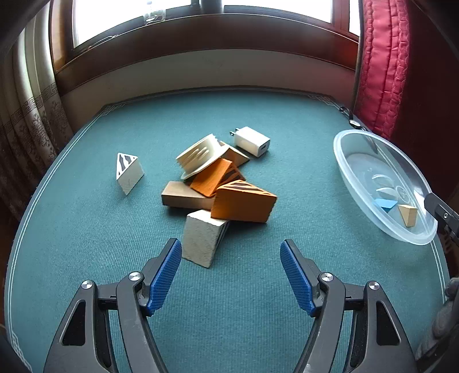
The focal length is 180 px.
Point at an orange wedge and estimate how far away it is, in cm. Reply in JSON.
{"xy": [243, 203], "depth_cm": 15.4}
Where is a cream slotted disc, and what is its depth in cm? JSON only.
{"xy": [200, 156], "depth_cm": 17.3}
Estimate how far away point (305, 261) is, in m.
0.087
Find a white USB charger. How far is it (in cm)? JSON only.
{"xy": [252, 141], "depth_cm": 22.5}
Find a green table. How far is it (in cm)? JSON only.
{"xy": [86, 244], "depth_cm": 14.9}
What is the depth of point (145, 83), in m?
0.410
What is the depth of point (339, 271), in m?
0.134
